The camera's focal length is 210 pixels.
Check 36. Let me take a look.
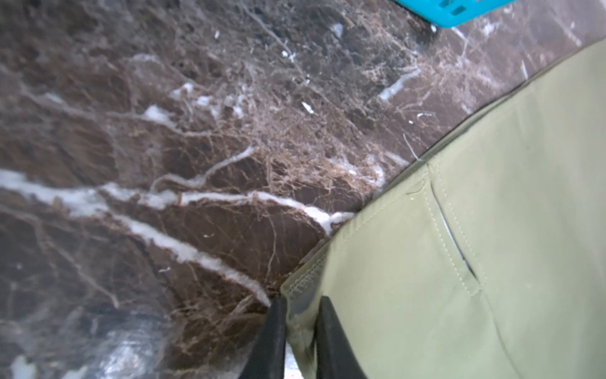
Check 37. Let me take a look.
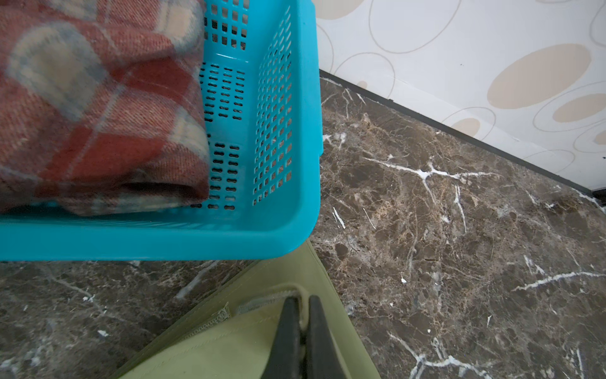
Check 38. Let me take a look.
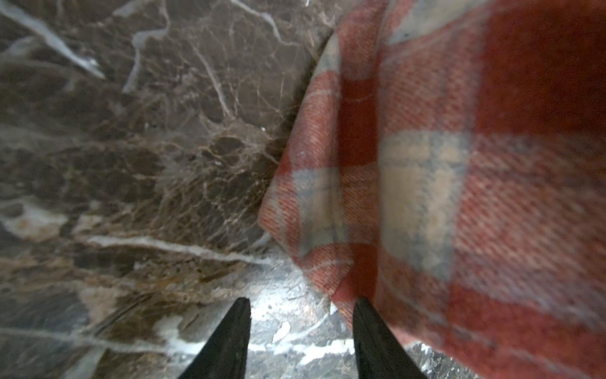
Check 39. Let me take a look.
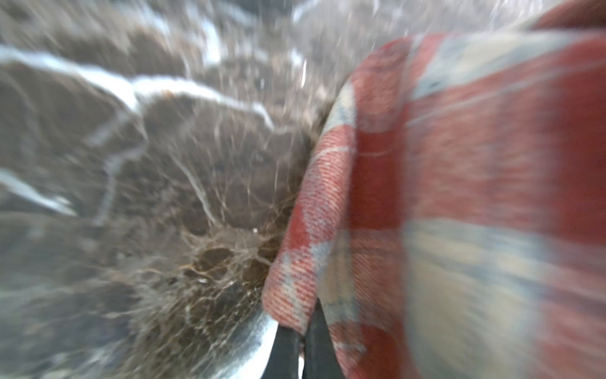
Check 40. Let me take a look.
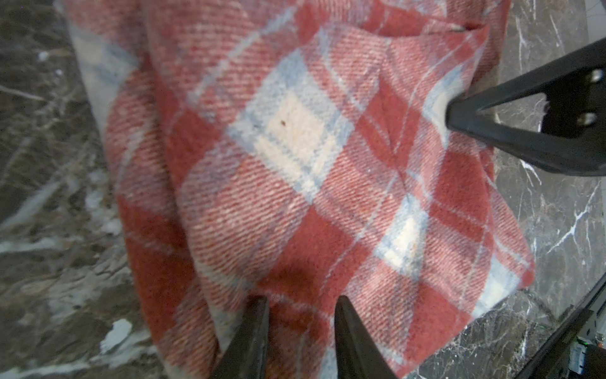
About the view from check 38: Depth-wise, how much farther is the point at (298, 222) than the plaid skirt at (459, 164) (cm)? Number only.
4
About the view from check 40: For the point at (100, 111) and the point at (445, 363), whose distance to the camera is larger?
point at (445, 363)
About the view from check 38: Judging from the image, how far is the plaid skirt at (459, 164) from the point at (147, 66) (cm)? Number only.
13
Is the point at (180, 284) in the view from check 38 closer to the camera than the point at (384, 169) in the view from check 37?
yes
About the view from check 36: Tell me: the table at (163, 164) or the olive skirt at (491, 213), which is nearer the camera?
table
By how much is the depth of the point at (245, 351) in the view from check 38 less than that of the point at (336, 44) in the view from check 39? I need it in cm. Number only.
4
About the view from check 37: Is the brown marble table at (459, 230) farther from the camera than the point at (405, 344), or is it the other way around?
brown marble table at (459, 230)
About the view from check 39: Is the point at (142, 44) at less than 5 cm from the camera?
no
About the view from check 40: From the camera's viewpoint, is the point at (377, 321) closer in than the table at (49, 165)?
no
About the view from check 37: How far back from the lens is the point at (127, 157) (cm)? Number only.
14
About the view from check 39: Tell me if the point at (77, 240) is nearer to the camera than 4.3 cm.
no
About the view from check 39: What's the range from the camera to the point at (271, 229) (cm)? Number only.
11
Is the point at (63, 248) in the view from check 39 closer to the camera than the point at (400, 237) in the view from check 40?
yes
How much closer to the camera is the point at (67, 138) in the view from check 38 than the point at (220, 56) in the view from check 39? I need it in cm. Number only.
2
